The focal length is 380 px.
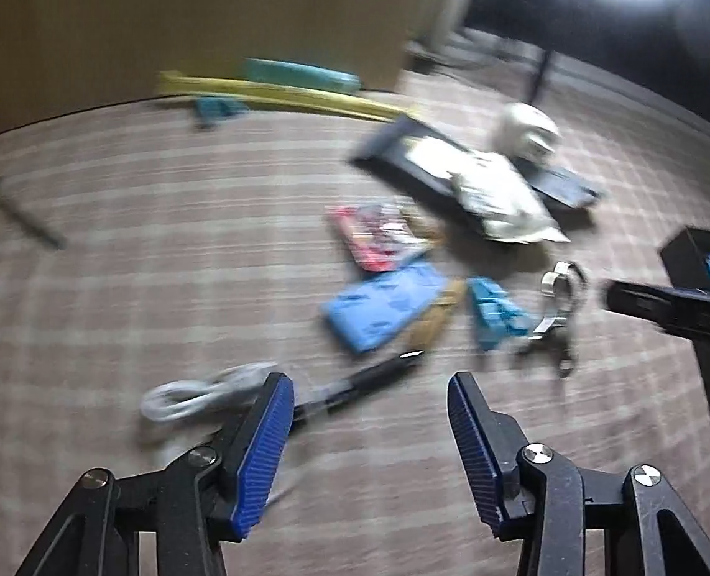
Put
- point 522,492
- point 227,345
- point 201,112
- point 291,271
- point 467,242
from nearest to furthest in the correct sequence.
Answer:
point 522,492, point 227,345, point 291,271, point 467,242, point 201,112

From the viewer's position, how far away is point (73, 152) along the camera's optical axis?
0.877ft

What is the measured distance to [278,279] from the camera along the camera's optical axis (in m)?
0.24

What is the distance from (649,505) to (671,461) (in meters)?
0.27

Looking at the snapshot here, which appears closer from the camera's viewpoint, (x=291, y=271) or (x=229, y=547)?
(x=229, y=547)

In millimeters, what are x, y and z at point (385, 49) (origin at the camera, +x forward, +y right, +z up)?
(312, 27, 227)

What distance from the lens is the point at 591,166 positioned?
354mm

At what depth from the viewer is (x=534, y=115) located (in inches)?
11.59

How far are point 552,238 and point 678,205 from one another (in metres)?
0.31

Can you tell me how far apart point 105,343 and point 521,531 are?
0.24 metres

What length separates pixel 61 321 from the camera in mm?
201

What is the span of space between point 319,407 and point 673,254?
37.0cm

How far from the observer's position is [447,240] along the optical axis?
0.27 meters

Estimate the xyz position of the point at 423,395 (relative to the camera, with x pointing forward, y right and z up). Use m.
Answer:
(0.216, 0.040, -0.063)

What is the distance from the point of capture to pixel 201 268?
0.23 meters

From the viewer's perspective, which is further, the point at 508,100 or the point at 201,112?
the point at 508,100

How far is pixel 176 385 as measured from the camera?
0.19 m

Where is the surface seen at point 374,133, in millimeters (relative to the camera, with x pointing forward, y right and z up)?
(304, 16, 131)

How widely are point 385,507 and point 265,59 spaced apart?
367 millimetres

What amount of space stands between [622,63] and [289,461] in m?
0.75

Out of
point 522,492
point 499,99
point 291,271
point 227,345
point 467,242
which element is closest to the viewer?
point 522,492

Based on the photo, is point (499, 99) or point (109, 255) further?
point (499, 99)

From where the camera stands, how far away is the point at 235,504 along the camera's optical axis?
0.217 ft
